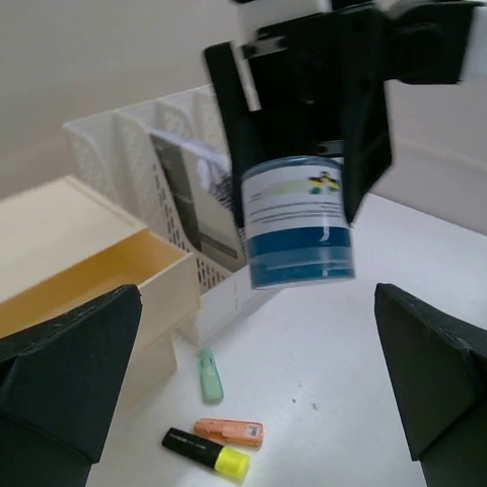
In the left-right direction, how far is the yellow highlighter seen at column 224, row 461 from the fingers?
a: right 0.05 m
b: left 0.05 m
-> b
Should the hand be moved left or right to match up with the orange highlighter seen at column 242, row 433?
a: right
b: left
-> b
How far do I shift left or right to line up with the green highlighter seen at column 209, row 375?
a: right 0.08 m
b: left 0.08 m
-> b
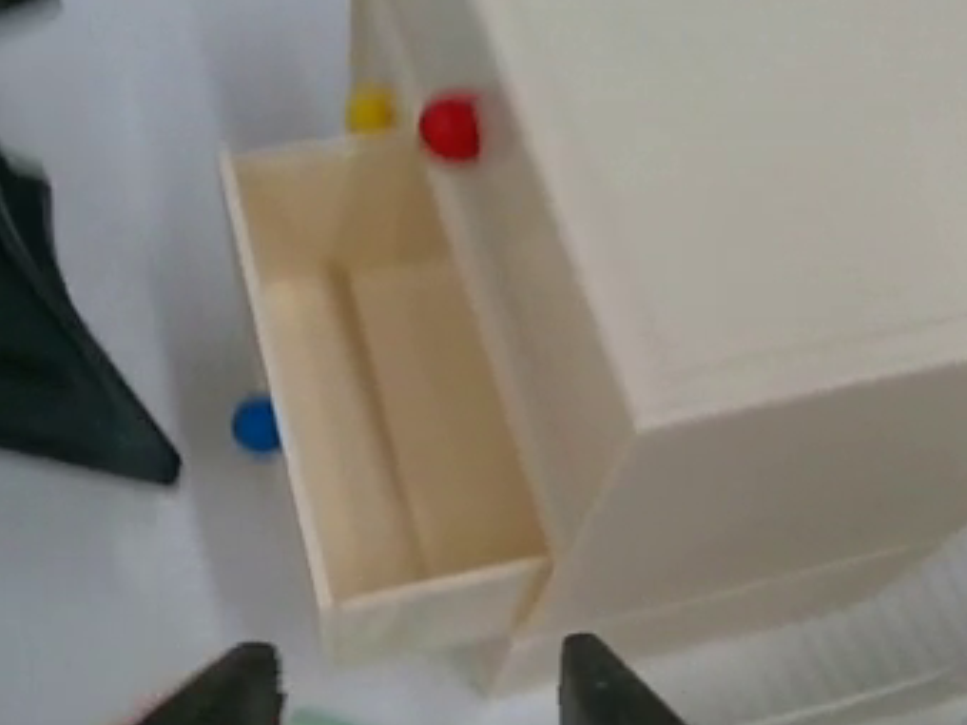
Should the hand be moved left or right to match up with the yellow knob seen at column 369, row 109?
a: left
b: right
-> a
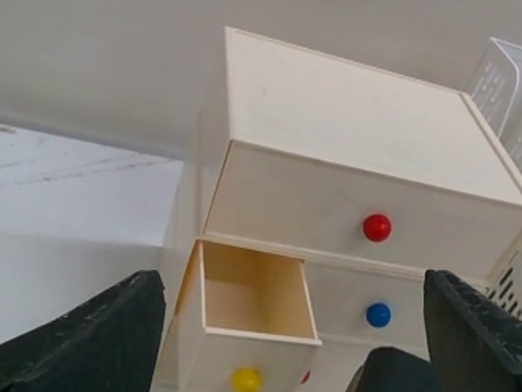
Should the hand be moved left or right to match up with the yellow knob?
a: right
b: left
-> b
